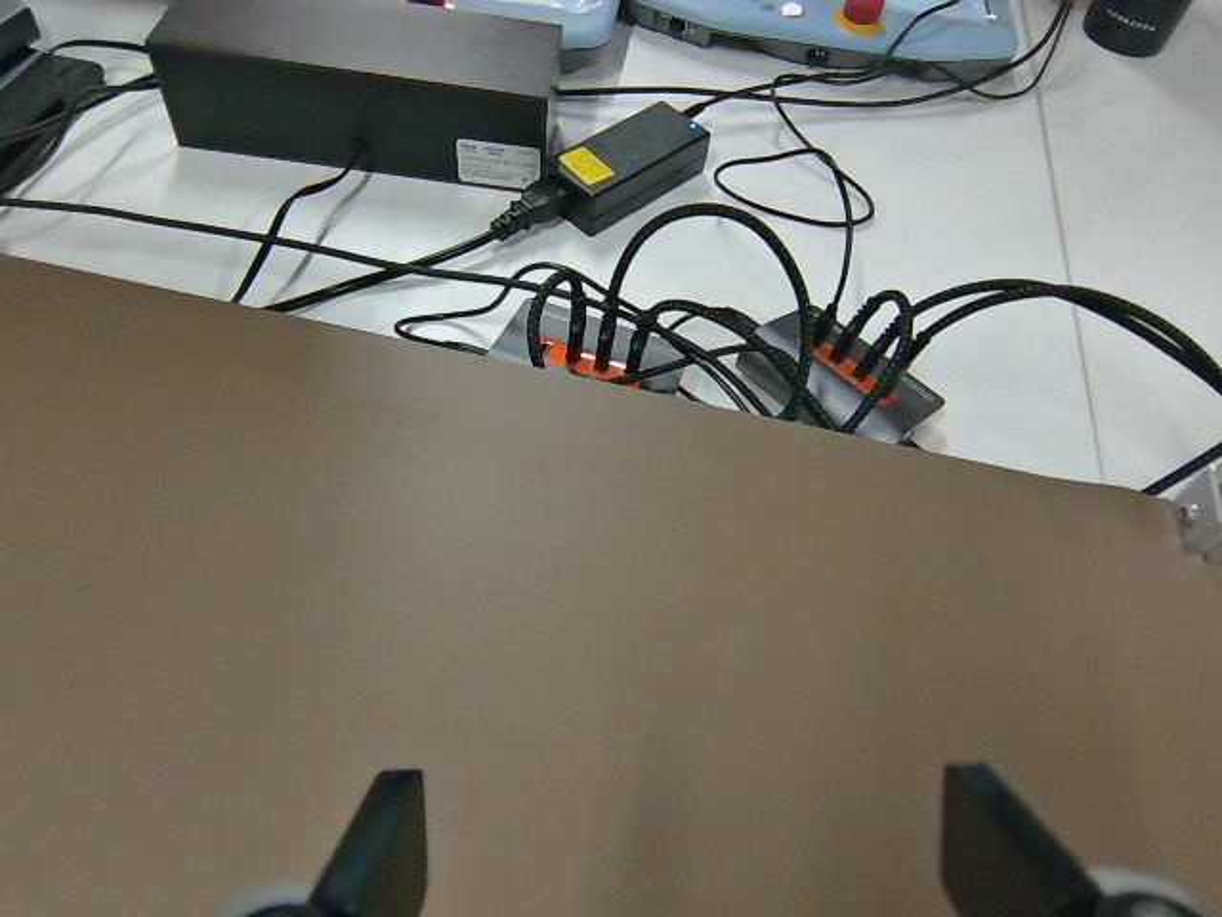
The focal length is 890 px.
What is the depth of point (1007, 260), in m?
0.56
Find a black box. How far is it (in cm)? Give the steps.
Pixel: (447, 94)
Endpoints: (151, 55), (552, 108)
Span in the image = sqrt((552 - 151)^2 + (108 - 55)^2) = 404 px
True span ≈ 21.6 cm
Depth = focal length * true span / span in the image = 890 * 21.6 / 404 = 47.6 cm
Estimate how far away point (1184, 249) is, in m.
0.58
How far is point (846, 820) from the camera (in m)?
0.28
